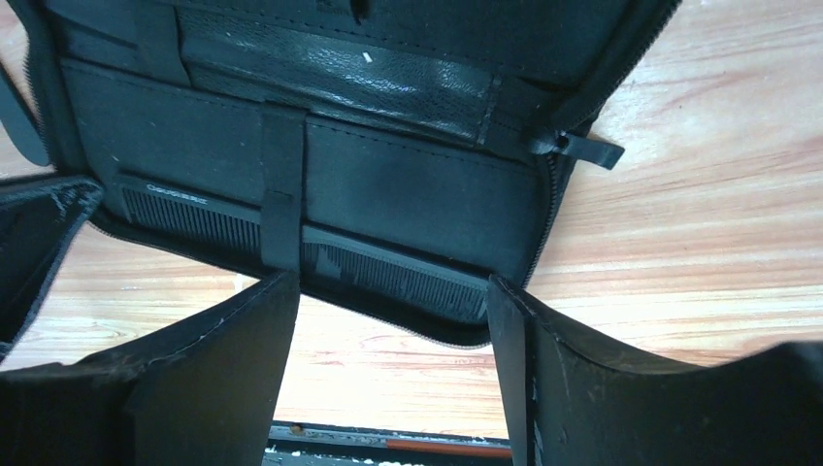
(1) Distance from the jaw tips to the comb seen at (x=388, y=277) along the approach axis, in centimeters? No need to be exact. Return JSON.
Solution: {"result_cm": 2}
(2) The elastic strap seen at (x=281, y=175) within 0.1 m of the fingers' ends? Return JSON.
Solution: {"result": true}
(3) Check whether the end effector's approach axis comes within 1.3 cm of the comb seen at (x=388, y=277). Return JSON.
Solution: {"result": false}
